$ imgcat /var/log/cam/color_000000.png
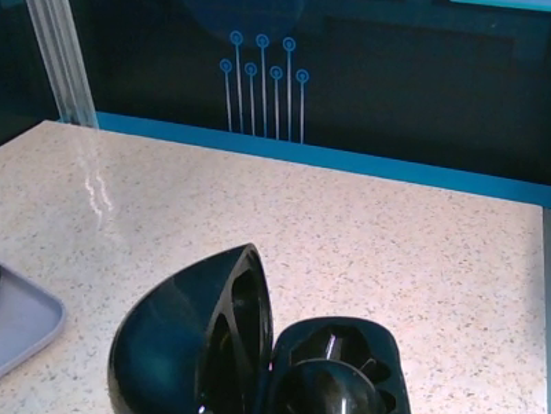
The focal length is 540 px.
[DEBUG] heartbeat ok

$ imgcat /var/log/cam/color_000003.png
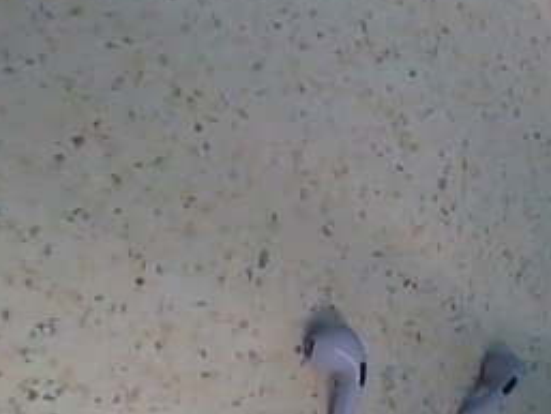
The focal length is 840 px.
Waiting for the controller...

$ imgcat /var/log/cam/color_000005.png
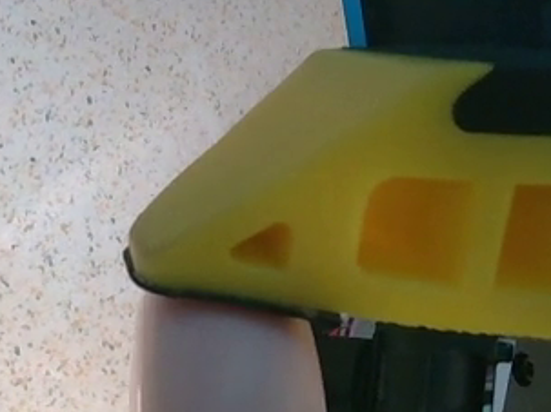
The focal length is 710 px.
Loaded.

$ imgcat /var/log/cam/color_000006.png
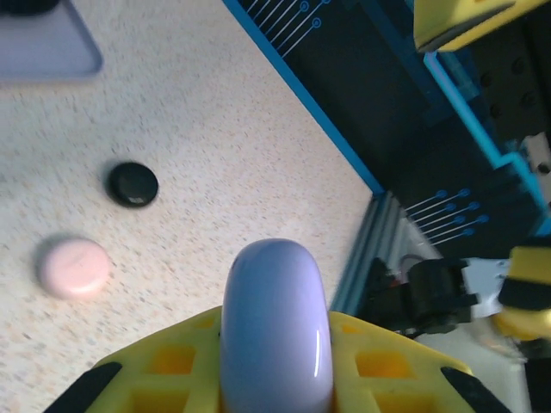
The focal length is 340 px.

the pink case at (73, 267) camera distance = 25.6 cm
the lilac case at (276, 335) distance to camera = 5.4 cm
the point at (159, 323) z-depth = 30.0 cm
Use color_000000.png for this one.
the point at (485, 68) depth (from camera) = 62.4 cm
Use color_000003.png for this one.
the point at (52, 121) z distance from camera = 20.2 cm
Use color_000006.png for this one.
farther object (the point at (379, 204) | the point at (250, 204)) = the point at (379, 204)
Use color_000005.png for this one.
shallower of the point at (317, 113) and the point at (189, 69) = the point at (317, 113)
